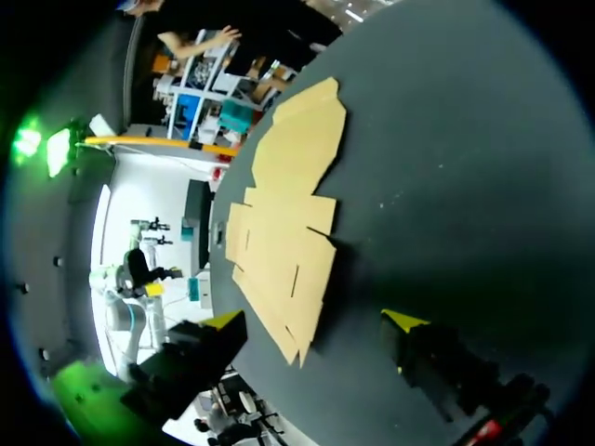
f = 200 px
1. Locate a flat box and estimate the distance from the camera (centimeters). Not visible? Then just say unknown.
(288, 214), 27cm
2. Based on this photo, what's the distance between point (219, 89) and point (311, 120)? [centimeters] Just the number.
271
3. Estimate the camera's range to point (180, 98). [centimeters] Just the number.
169
